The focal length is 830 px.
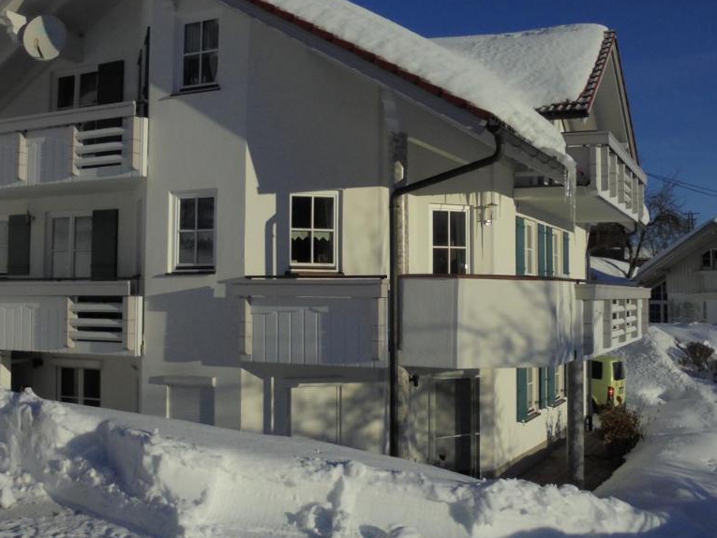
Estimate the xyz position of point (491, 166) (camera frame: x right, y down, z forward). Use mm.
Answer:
(2079, -1608, 12891)

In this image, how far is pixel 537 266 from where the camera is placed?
15.5 meters

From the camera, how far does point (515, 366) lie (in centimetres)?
1085

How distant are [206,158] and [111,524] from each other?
6820mm

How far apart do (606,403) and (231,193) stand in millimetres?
10339

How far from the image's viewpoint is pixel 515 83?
1450 centimetres

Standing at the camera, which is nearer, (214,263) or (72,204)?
(214,263)

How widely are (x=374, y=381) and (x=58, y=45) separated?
8.11m

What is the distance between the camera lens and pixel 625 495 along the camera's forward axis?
10.6 m

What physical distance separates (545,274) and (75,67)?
31.9 ft

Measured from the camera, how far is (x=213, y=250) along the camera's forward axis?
41.1 ft

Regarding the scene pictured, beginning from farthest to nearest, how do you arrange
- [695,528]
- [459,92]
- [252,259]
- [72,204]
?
[72,204] → [252,259] → [459,92] → [695,528]

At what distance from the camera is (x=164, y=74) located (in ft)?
42.5

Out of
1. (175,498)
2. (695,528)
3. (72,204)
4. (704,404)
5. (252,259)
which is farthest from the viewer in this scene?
(704,404)

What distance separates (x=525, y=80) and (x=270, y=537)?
10552mm

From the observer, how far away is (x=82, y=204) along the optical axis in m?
14.8

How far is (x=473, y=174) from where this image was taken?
506 inches

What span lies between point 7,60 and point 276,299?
786cm

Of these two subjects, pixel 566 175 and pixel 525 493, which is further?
pixel 566 175

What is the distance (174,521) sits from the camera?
6447 millimetres

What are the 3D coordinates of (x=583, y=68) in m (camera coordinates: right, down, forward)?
(4.01, -3.57, 14.65)

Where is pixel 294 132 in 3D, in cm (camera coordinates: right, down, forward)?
(-95, -203, 1221)
